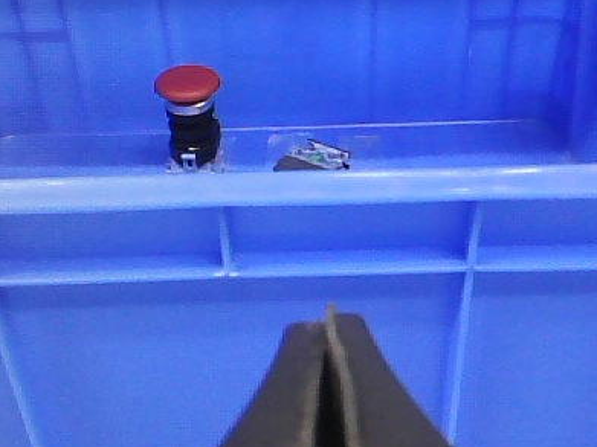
[request] Locate a red button and estimate the distance from the camera (centimetres). If something is missing from the image, reply "N/A".
[reply] 190,86, 43.9cm
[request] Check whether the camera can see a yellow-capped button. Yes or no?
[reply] No
